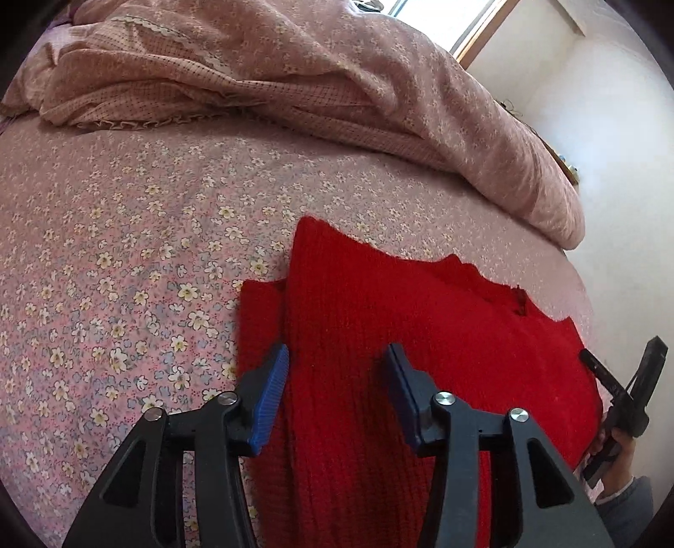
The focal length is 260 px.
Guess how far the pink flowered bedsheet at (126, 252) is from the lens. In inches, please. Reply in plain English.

From where the picture was taken, the pink flowered bedsheet at (126, 252) is about 4.7 in away.

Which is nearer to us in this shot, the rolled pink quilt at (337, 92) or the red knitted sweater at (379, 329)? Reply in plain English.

For the rolled pink quilt at (337, 92) versus the red knitted sweater at (379, 329), closer to the camera is the red knitted sweater.

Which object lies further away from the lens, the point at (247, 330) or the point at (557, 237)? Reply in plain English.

Between the point at (247, 330) and the point at (557, 237), the one lying at greater depth is the point at (557, 237).

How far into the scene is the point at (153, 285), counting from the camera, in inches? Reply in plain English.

From the viewpoint of this photo, the point at (153, 285) is 4.7 in away.

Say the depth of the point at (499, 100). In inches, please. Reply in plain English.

The distance between the camera and the point at (499, 100) comes out to 65.2 in.

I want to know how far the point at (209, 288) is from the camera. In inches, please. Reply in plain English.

Along the camera's viewing axis, the point at (209, 288) is 5.3 in out.

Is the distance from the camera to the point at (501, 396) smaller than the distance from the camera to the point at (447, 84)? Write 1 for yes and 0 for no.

1

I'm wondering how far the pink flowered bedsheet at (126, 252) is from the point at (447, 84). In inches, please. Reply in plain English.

distance from the point at (447, 84) to the pink flowered bedsheet at (126, 252) is roughly 14.2 in

